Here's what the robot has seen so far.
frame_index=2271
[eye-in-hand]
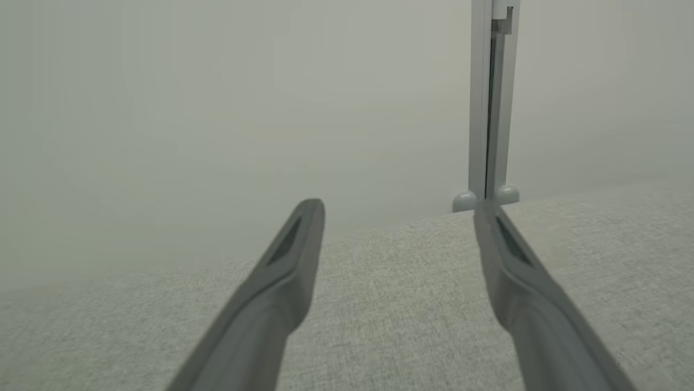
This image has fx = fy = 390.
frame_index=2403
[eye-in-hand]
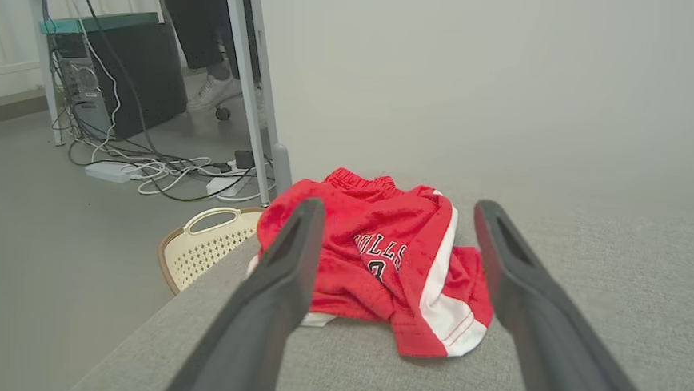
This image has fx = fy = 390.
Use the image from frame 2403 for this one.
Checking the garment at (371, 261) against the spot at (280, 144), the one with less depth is the garment at (371, 261).
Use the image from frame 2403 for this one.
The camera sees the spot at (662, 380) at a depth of 206 mm.
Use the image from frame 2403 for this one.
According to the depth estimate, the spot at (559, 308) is 67 mm from the camera.
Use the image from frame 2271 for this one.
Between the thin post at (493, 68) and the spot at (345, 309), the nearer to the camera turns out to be the spot at (345, 309).
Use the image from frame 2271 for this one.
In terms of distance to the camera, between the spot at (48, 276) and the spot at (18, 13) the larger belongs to the spot at (48, 276).
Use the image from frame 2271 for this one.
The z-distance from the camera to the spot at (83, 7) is 455 mm.
